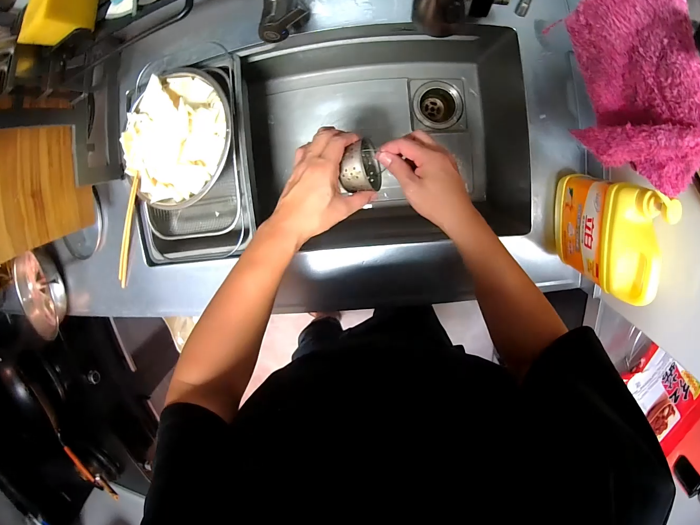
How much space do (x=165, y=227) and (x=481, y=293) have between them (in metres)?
0.571

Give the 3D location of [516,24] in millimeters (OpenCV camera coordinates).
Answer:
(256, -388, 368)

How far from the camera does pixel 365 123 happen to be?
635 mm

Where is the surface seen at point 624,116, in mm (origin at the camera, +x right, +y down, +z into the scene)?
(275, -153, 218)

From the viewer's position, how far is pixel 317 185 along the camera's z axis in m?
0.370

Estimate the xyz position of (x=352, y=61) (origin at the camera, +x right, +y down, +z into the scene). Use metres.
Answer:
(-0.005, -0.420, 0.589)

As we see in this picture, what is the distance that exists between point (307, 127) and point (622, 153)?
58.7 centimetres

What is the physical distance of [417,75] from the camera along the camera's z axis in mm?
593

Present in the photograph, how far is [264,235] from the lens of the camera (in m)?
0.366

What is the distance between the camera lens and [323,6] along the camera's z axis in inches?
15.63

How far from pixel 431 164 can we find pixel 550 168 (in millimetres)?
235

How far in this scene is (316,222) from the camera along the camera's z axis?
386 millimetres

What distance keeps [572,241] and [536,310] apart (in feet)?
0.470

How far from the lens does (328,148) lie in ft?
1.249

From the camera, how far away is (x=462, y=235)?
37.3 cm

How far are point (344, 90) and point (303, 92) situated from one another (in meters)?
0.088

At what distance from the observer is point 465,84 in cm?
58.9

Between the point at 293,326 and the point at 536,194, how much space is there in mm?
1073
